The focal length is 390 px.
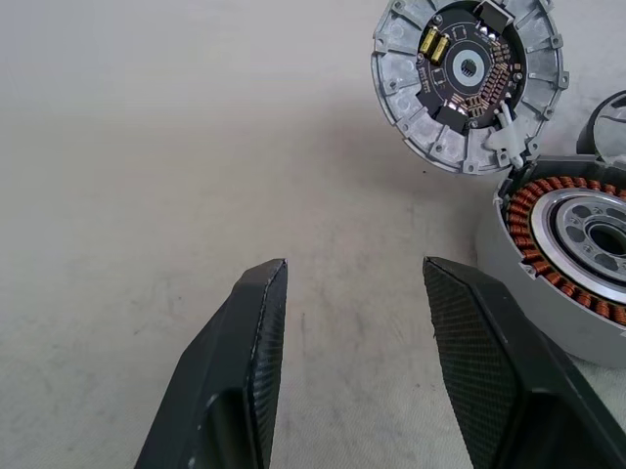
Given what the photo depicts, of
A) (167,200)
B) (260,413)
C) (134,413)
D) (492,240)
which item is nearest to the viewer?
(260,413)

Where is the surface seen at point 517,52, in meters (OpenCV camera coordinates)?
(0.087, -0.079, 0.159)

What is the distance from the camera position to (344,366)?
5.09 inches

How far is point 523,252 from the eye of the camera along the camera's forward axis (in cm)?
13.9

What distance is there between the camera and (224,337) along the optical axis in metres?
0.068

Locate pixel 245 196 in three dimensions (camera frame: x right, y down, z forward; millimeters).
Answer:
(-31, -19, 177)

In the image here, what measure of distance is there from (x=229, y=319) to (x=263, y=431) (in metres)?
0.022

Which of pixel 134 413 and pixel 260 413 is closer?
pixel 260 413

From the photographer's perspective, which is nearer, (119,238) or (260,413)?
(260,413)

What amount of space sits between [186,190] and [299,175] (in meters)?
0.054

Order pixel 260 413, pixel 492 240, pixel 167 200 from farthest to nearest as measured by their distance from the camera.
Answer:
pixel 167 200
pixel 492 240
pixel 260 413

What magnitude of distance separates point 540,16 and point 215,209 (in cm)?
16.1

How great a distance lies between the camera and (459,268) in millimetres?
96

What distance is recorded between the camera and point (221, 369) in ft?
0.205

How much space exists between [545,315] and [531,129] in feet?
0.264

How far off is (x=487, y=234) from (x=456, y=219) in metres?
0.030

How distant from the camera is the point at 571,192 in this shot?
0.157 meters

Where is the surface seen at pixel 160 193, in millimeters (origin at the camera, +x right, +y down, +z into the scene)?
(-70, -20, 175)

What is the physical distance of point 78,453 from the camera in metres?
0.109

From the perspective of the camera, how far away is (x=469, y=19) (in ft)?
0.504

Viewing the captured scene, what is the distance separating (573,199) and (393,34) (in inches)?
3.85

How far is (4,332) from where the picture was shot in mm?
131
